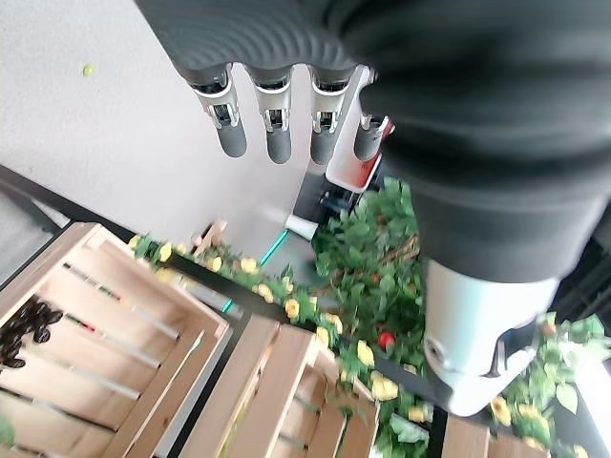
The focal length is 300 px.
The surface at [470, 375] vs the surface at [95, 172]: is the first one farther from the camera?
Nope

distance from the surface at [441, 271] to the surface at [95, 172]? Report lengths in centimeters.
98.6

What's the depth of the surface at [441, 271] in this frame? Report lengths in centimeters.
8.2

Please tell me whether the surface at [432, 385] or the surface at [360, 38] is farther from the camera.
surface at [432, 385]

